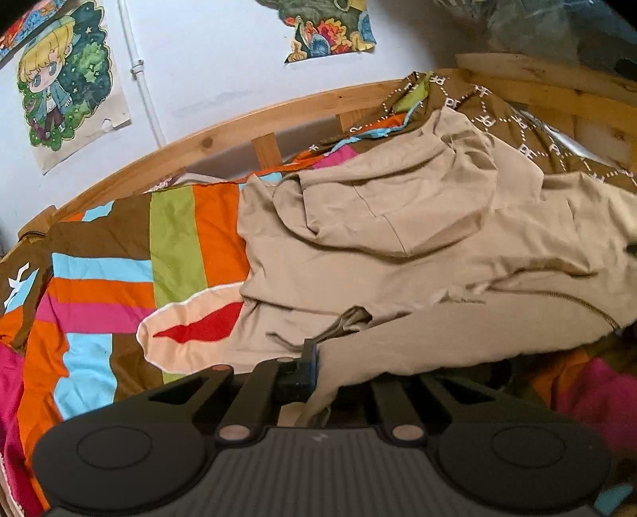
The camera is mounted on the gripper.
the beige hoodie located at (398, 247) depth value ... 34 centimeters
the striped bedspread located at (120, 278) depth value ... 33 centimeters
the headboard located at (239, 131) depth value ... 52 centimeters
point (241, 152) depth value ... 54 centimeters
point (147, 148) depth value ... 51 centimeters
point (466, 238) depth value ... 36 centimeters
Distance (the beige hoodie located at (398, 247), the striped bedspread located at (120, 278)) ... 36 centimeters
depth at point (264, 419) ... 7 centimeters
